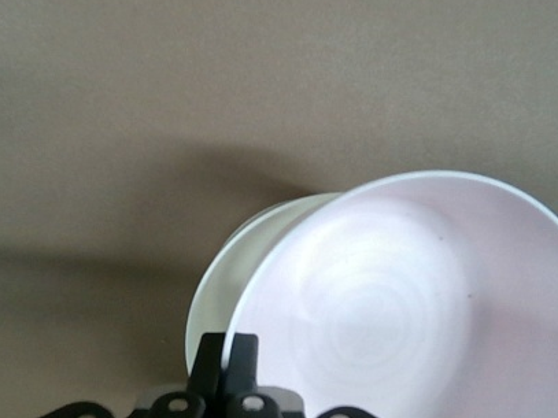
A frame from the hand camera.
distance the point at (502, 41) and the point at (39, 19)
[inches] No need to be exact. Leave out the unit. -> 8
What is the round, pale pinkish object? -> It is a bowl.
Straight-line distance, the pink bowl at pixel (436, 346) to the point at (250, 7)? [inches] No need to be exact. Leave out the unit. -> 6
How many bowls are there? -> There are two bowls.
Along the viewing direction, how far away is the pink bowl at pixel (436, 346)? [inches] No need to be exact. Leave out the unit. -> 9
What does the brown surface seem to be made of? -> Possibly cardboard or brown paper
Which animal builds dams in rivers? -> The beaver
